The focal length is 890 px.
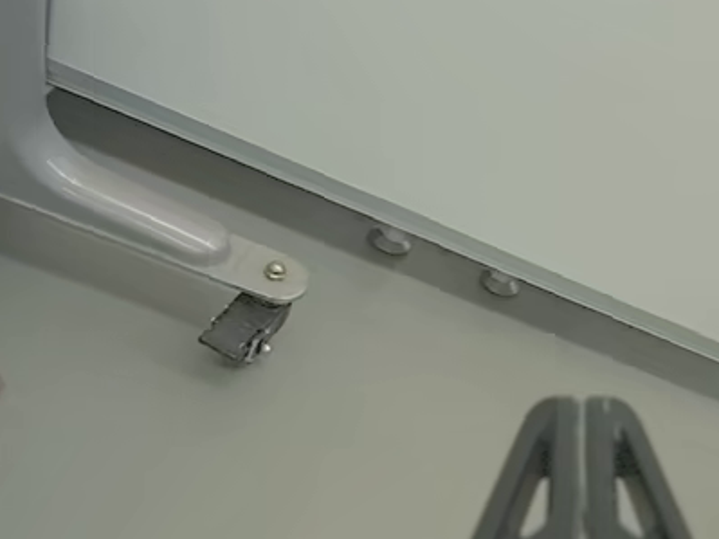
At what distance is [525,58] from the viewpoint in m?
0.620

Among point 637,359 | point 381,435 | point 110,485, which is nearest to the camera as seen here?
point 110,485

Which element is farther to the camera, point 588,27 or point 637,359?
point 637,359

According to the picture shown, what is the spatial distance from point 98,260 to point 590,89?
37.4cm

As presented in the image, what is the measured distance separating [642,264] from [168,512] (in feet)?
1.327

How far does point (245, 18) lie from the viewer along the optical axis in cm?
65.4

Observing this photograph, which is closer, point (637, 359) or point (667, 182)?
point (667, 182)

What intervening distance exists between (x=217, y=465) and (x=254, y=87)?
27.4cm

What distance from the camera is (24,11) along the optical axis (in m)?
0.539

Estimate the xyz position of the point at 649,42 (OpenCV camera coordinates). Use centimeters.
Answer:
(19.6, -15.6, 58.9)

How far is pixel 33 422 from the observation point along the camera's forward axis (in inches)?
22.99

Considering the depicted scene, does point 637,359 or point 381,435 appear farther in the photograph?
point 637,359

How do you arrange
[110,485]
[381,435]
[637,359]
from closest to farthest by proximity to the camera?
[110,485] < [381,435] < [637,359]

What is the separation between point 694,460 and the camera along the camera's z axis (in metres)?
0.724

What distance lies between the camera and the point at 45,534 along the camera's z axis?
53.3 cm

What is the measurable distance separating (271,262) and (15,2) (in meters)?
0.210

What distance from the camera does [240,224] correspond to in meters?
0.771

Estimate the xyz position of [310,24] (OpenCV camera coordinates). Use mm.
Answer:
(-29, -166, 643)

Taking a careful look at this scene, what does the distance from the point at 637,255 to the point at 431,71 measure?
21.8 centimetres

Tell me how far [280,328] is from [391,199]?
146mm

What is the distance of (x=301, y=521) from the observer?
0.580m

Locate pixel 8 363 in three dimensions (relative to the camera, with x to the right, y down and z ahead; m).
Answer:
(-0.219, 0.062, 0.612)

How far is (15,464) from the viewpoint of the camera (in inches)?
22.08
